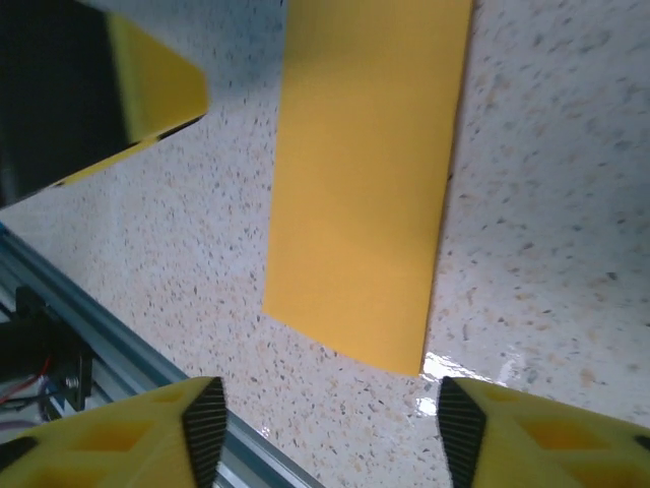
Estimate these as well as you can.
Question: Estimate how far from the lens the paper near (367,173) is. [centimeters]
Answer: 17.6 centimetres

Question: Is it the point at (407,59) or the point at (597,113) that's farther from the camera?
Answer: the point at (407,59)

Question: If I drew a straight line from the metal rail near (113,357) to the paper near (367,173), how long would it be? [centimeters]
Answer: 30.5 centimetres

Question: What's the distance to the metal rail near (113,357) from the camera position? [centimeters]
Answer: 35.5 centimetres

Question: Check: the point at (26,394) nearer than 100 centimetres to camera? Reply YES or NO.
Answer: YES

